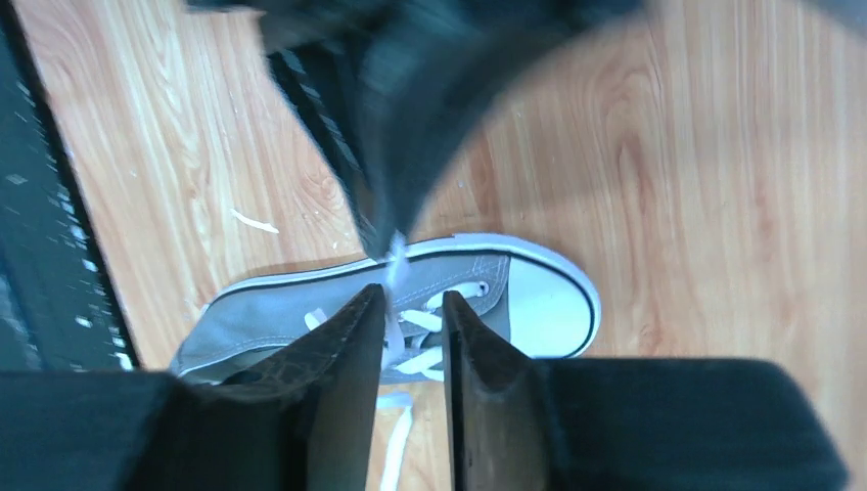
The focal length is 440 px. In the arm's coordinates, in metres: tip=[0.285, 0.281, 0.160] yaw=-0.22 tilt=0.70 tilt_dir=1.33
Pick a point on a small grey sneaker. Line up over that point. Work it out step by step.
Small grey sneaker: pixel (528, 291)
Going straight down, the gripper lands at: (418, 231)
Gap right in the image ≈ 0.064 m
Gap up in the image ≈ -0.030 m
Image right, in the arm's axes = (cos(yaw), sin(yaw)) = (cos(-0.22), sin(-0.22)) = (0.976, -0.218)
Image up, in the arm's axes = (-sin(yaw), cos(yaw)) = (0.218, 0.976)
Move = gap right * image right + gap up * image up = 0.064 * (0.976, -0.218) + (-0.030) * (0.218, 0.976) = (0.056, -0.043) m
Goal = tip + move = (0.285, 0.281) + (0.056, -0.043) = (0.341, 0.238) m
Distance to move = sqrt(0.056^2 + (-0.043)^2) = 0.071 m
Lined up to begin with (within 0.02 m)? 0.071 >= 0.02, so no
